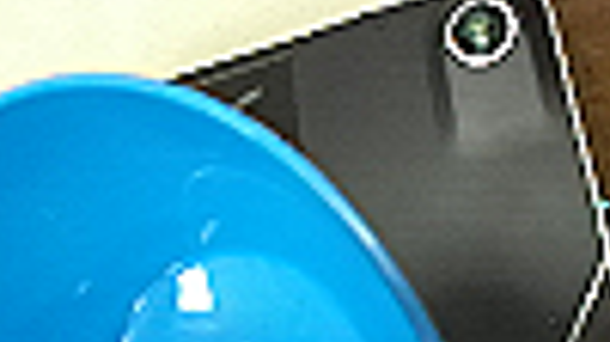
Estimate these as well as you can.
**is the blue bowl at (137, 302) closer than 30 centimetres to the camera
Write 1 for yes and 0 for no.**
1

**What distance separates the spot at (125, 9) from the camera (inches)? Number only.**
36.9

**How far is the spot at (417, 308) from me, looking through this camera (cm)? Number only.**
13.2

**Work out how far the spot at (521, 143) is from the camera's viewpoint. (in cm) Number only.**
41.4

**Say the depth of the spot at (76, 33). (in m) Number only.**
0.993

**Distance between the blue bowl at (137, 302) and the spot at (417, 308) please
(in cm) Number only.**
10.7

